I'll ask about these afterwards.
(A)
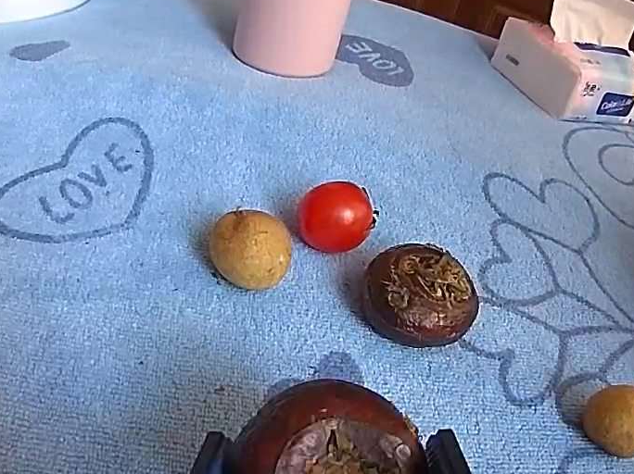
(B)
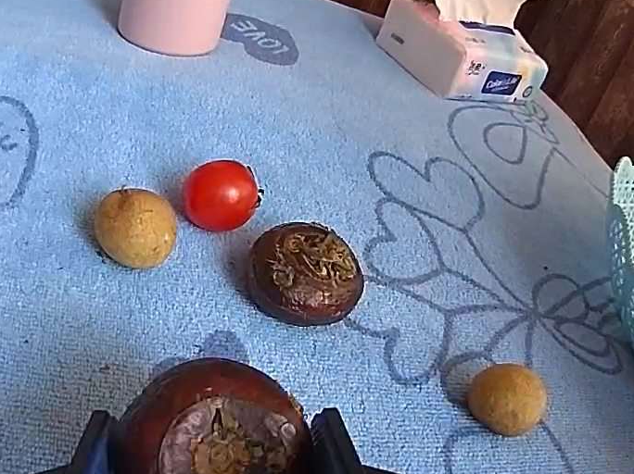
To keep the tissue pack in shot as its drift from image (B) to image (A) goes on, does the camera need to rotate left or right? right
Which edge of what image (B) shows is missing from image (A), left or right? right
